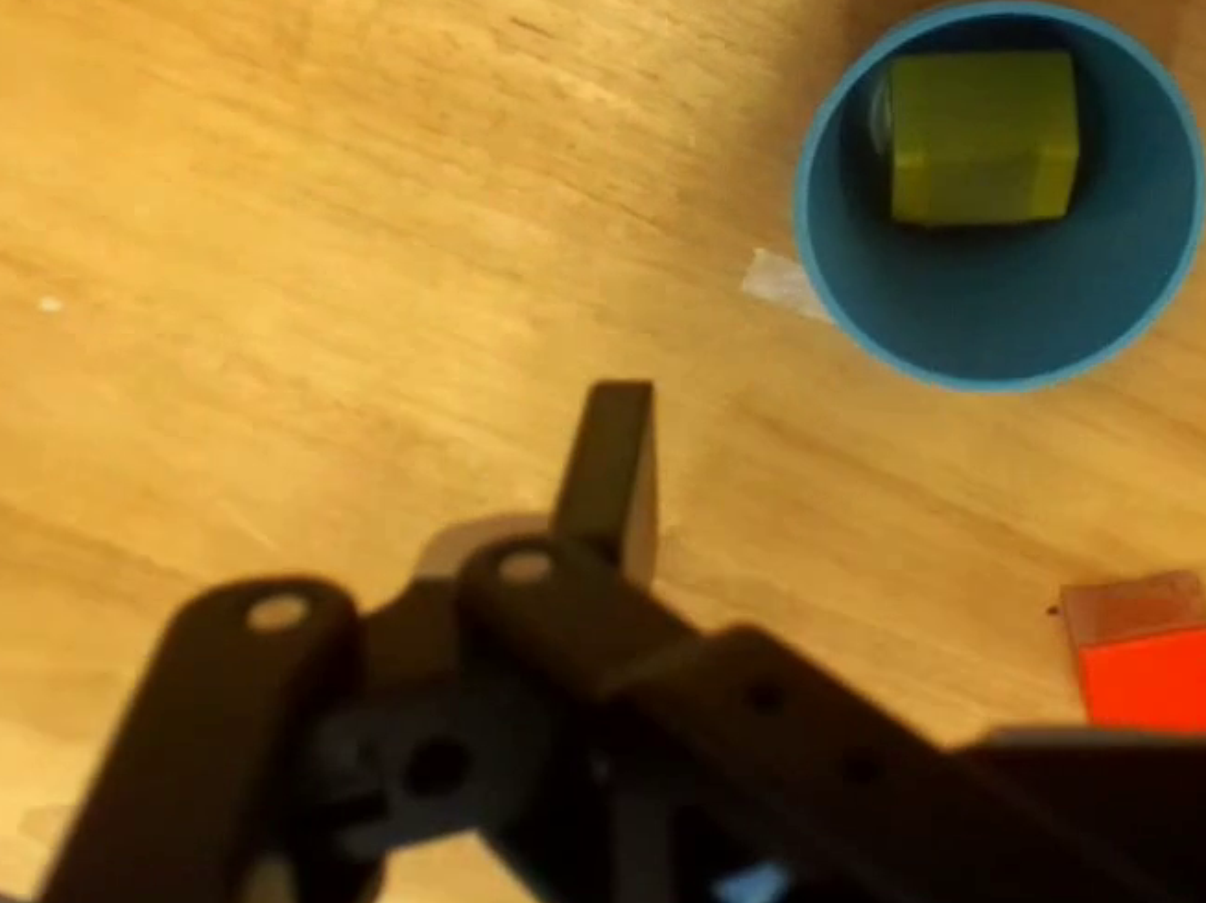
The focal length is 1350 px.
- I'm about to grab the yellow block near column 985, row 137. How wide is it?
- 47 mm.
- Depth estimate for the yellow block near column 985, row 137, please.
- 312 mm.
